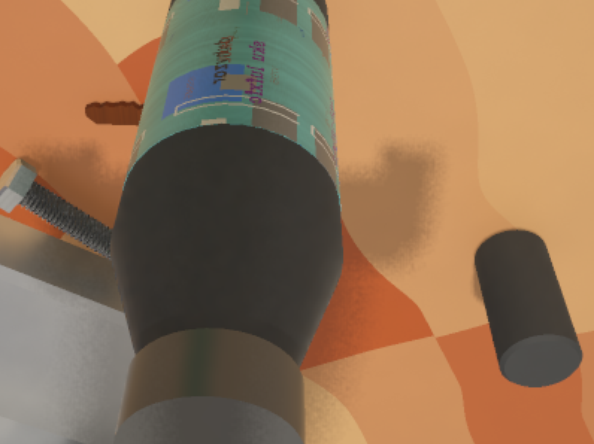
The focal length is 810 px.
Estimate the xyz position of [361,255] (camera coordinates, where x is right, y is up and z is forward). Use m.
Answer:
(0.024, -0.012, 0.296)

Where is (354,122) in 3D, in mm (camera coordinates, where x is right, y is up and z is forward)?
(18, 31, 258)

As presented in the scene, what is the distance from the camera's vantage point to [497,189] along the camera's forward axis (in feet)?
0.905

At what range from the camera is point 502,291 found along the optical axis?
0.269 meters

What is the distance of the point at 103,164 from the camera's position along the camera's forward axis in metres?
0.268

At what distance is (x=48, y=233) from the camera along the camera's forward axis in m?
0.289

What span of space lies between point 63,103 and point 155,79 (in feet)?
0.262

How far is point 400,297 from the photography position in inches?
12.23

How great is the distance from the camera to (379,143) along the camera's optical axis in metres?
0.263

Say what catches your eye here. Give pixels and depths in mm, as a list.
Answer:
- bolt (49, 207): 266 mm
- cylinder (526, 310): 258 mm
- bottle (229, 231): 138 mm

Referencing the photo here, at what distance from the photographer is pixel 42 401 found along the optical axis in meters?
0.349

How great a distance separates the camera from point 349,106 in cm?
25.4
